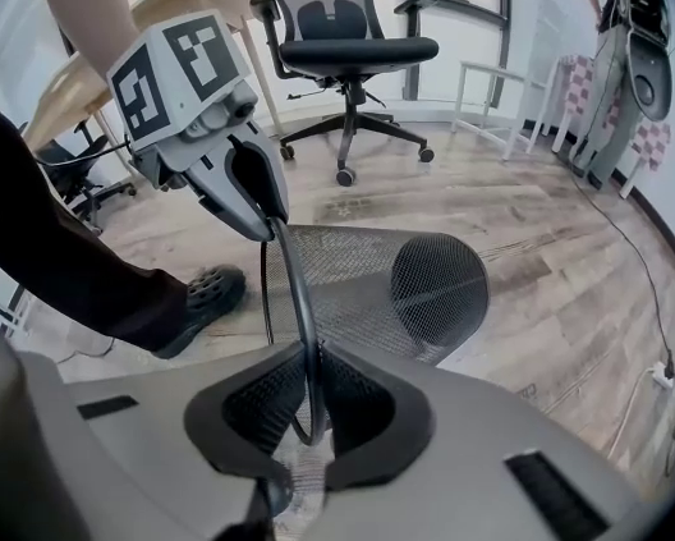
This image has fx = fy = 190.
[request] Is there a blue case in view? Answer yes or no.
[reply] No.
